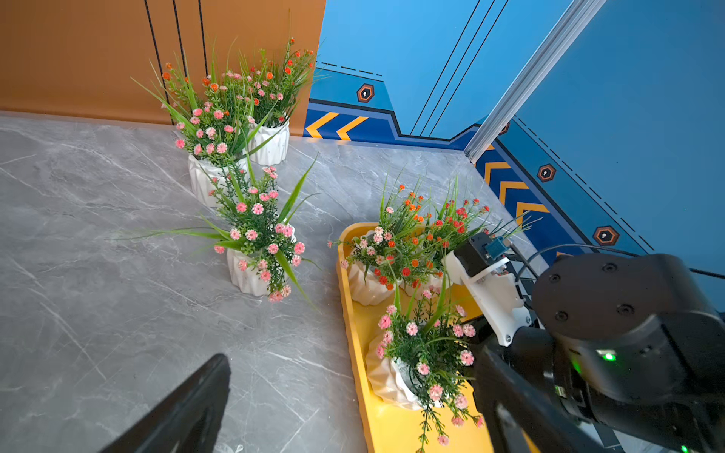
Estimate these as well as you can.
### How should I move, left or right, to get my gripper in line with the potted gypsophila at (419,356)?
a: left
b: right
b

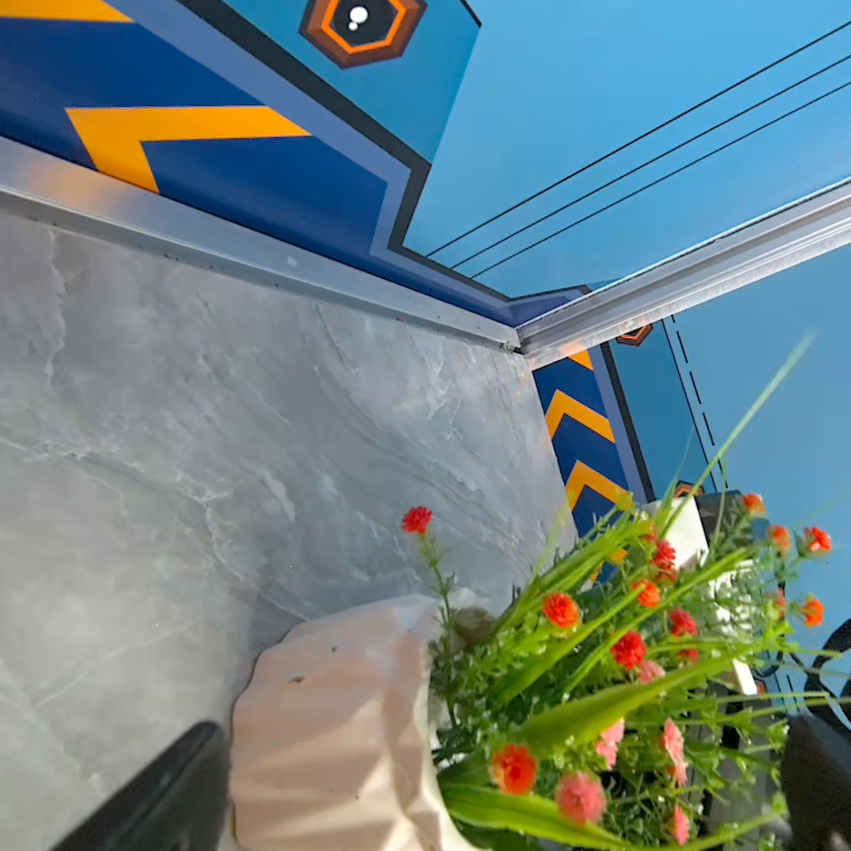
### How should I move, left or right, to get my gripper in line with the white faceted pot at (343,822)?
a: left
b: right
a

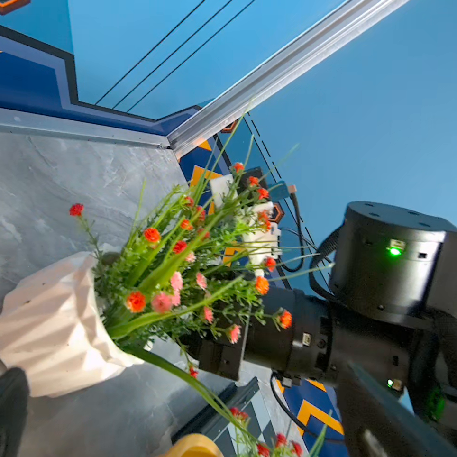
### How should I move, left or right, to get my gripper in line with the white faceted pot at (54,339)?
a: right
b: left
b

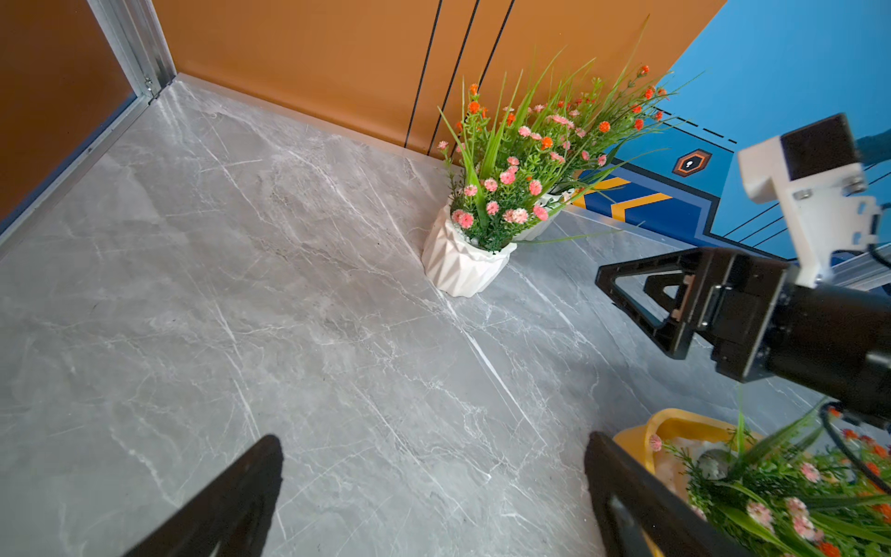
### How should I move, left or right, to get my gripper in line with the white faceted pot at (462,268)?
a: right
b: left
a

